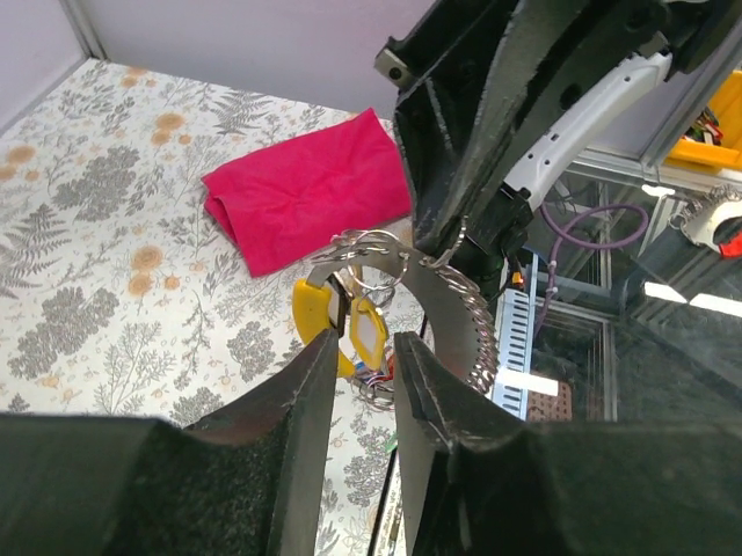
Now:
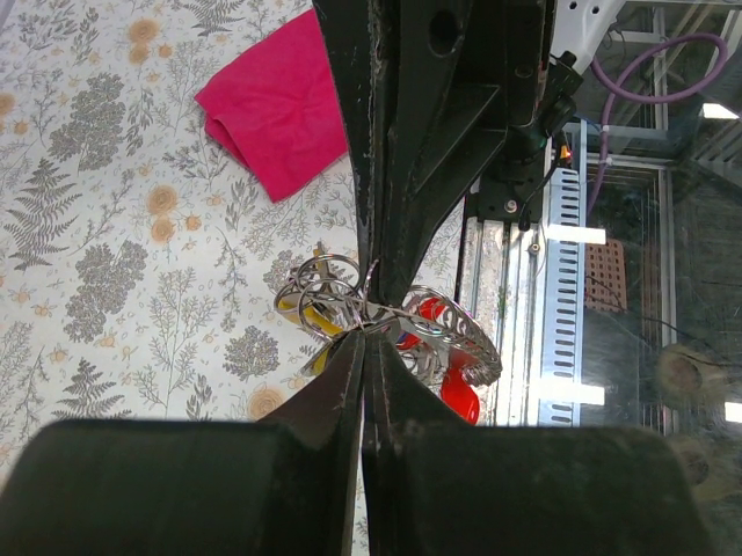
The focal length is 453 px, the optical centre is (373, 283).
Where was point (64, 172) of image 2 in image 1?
[60, 218]
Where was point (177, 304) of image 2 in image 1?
[135, 355]
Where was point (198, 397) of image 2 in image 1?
hidden
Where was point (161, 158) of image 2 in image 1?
[157, 222]
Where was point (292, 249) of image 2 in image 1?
[261, 321]
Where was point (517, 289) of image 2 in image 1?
hidden
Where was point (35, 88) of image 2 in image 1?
[57, 147]
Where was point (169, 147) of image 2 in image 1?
[167, 215]
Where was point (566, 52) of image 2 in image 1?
[523, 188]
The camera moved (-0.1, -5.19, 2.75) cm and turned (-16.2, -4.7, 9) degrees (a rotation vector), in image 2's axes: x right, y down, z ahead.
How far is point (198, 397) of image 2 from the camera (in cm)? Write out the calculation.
In image 1: hidden, so can't triangulate
Depth by eye ≈ 47.8 cm
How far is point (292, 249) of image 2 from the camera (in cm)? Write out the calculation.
In image 1: (261, 321)
Lens distortion: small
Without the rotation = (261, 321) rotated by (16.2, 4.7, -9) degrees = (296, 207)
Shift in y = 207 - 249 = -42 px
Pixels from centre = 207 - 283 = -76 px
Depth = (focal length * move down - pixels from centre * move ahead) / shift = (453 * (-5.19) - (-76) * 2.75) / (-42) = (-2351.07 - (-209)) / (-42) = -2142.07 / (-42) = 51.0 cm
